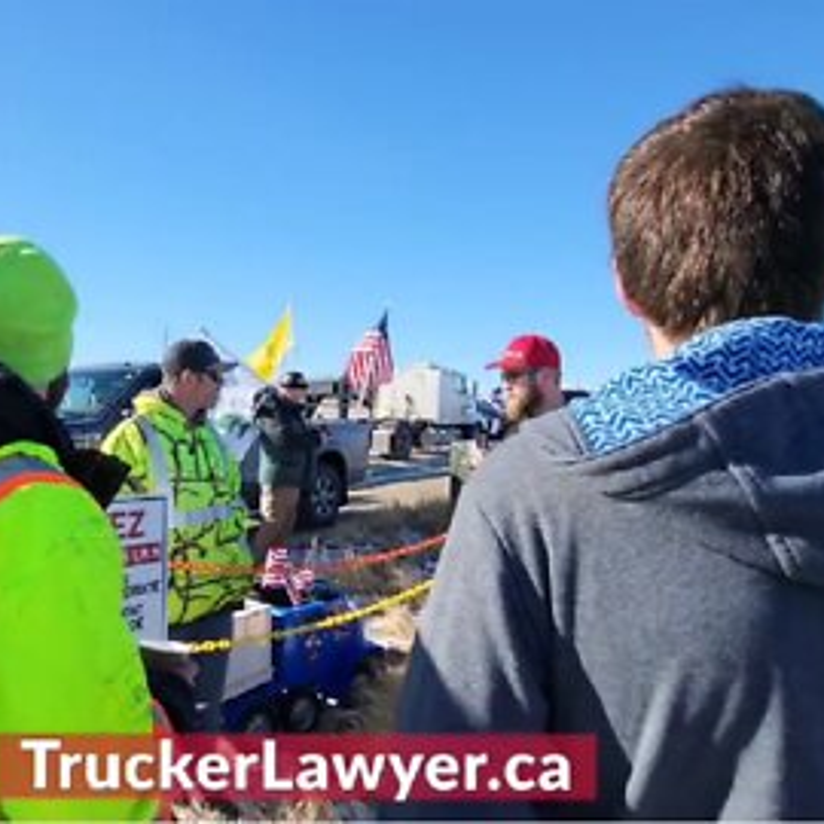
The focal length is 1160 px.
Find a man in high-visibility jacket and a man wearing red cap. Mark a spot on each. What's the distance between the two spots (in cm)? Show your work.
Man in high-visibility jacket: pixel (196, 508), depth ≈ 377.7 cm
Man wearing red cap: pixel (529, 379), depth ≈ 411.8 cm
Gap in the image plane ≈ 124.2 cm
Depth gap = 411.8 - 377.7 = 34.1 cm
Total distance = sqrt(gap in the image plane^2 + depth gap^2) = sqrt(124.2^2 + 34.1^2) = 128.8 cm
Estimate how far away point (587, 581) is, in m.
1.536
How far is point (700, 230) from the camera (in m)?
1.568
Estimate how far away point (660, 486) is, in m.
1.497
